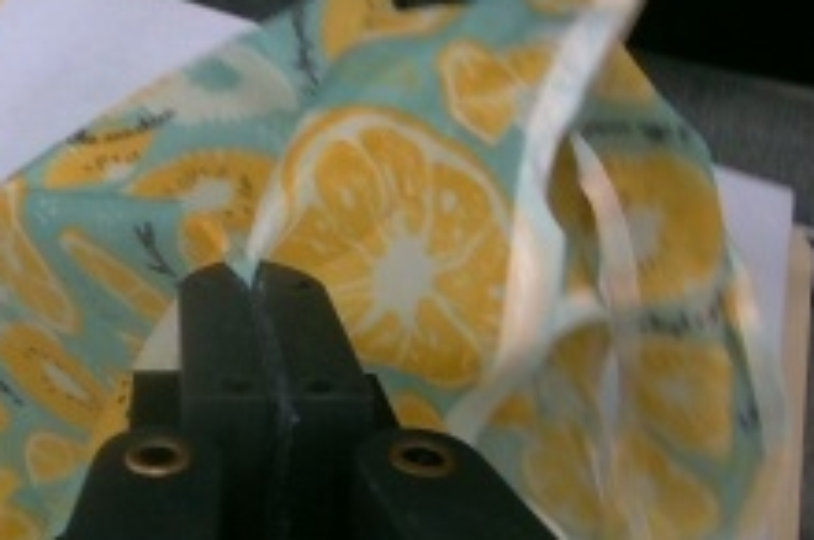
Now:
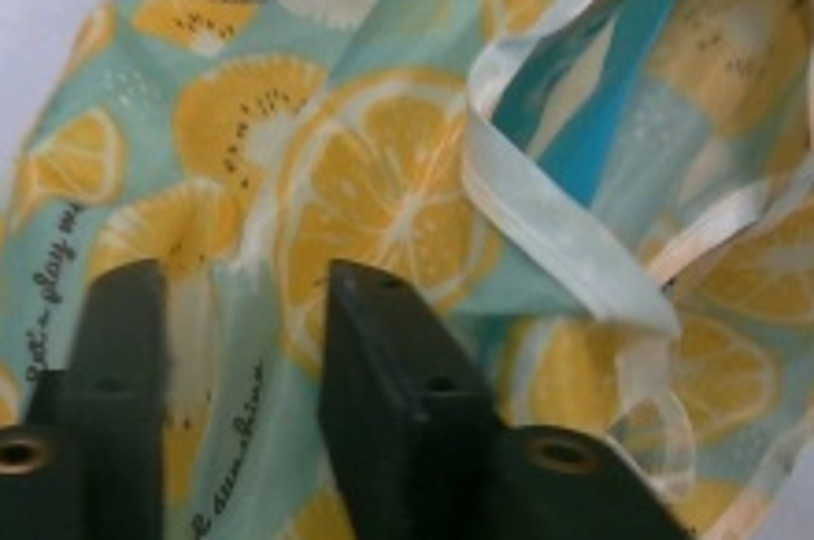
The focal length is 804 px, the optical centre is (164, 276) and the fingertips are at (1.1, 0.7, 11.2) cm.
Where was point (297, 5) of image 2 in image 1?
[189, 118]
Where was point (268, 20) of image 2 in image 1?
[166, 136]
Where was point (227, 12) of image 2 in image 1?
[128, 144]
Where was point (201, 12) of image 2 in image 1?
[105, 153]
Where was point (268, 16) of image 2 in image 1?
[165, 134]
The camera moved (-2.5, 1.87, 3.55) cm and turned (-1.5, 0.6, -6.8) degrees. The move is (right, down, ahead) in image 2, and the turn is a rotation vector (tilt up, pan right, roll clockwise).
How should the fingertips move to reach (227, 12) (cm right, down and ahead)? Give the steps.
In image 1: (128, 144)
Lens distortion: small
With the camera's turn undone = (128, 144) rotated by (1.5, -0.6, 6.8) degrees = (137, 118)
Disparity in y = 118 - 12 = 106 px
Pixels from centre = 118 - 276 = -158 px
Depth = (focal length * move down - pixels from centre * move ahead) / disparity = (804 * 1.87 - (-158) * 3.55) / 106 = (1503.48 - (-560.9)) / 106 = 2064.38 / 106 = 19.5 cm
Right of the camera = (x - centre x) * depth / focal length = (227 - 164) * 19.5 / 804 = 1.5 cm
Down from the camera = (y - centre y) * depth / focal length = (12 - 276) * 19.5 / 804 = -6.4 cm
Offset = (right, down, depth) - fingertips = (1.5, -6.4, 19.5) - (1.1, 0.7, 11.2) = (0.4, -7.1, 8.3) cm
If I closed now, would that point be between the fingertips? no
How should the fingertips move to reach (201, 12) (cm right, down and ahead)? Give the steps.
In image 1: (105, 153)
Lens distortion: small
With the camera's turn undone = (105, 153) rotated by (1.5, -0.6, 6.8) degrees = (113, 125)
Disparity in y = 125 - 12 = 113 px
Pixels from centre = 125 - 276 = -151 px
Depth = (focal length * move down - pixels from centre * move ahead) / disparity = (804 * 1.87 - (-151) * 3.55) / 113 = (1503.48 - (-536.05)) / 113 = 2039.53 / 113 = 18.0 cm
Right of the camera = (x - centre x) * depth / focal length = (201 - 164) * 18.0 / 804 = 0.8 cm
Down from the camera = (y - centre y) * depth / focal length = (12 - 276) * 18.0 / 804 = -5.9 cm
Offset = (right, down, depth) - fingertips = (0.8, -5.9, 18.0) - (1.1, 0.7, 11.2) = (-0.3, -6.6, 6.8) cm
If I closed now, would that point be between the fingertips? no
